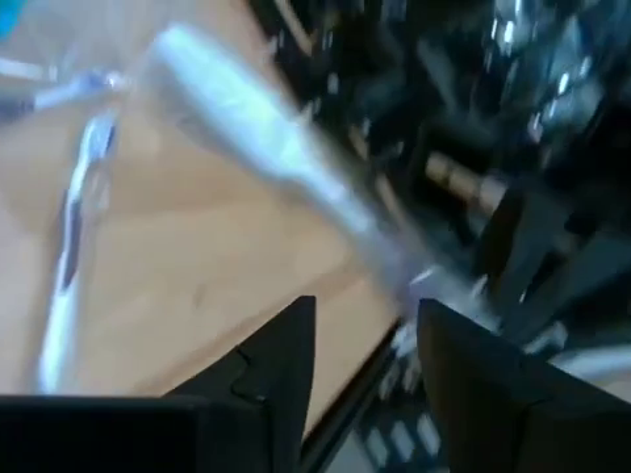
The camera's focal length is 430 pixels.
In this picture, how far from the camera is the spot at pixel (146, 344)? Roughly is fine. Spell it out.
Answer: Twenty-five centimetres.
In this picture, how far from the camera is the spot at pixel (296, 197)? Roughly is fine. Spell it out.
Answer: Forty-eight centimetres.
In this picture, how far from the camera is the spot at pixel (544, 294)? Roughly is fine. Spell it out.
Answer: Nineteen centimetres.
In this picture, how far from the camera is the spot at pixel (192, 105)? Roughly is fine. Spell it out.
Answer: Forty centimetres.
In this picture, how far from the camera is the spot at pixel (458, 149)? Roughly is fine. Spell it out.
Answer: Twenty-three centimetres.
